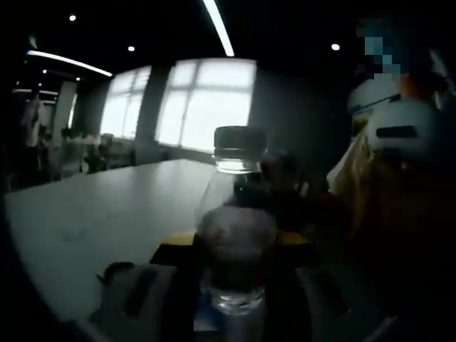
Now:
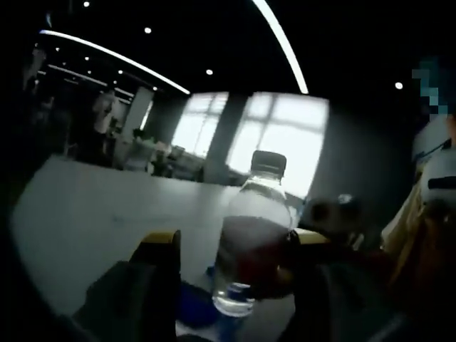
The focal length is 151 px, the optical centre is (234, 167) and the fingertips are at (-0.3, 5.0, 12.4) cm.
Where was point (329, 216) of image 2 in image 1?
[271, 175]
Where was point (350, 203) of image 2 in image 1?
[289, 158]
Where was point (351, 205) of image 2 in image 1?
[290, 160]
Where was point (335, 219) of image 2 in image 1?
[278, 176]
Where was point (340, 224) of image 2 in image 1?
[282, 179]
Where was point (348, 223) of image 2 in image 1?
[289, 175]
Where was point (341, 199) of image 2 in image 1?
[279, 157]
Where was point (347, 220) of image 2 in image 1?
[287, 173]
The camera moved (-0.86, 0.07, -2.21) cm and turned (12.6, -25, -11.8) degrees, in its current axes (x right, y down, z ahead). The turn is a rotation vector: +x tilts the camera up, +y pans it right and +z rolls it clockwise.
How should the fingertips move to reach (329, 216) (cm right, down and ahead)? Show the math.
In image 1: (271, 175)
Lens distortion: too large to triangulate
Depth by eye: about 15.9 cm
Right of the camera: about 12.3 cm
Down from the camera: about 6.4 cm
From the fingertips = (right, down, depth) - fingertips = (12.3, 6.4, 15.9) - (-0.3, 5.0, 12.4) = (12.6, 1.4, 3.5) cm
Between the fingers? no
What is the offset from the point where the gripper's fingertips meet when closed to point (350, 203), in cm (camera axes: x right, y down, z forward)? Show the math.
In image 1: (289, 158)
Lens distortion: too large to triangulate
Depth by eye: about 15.4 cm
Right of the camera: about 15.7 cm
Down from the camera: about 4.9 cm
From the fingertips = (right, down, depth) - fingertips = (15.7, 4.9, 15.4) - (-0.3, 5.0, 12.4) = (16.0, -0.1, 3.0) cm
Between the fingers? no
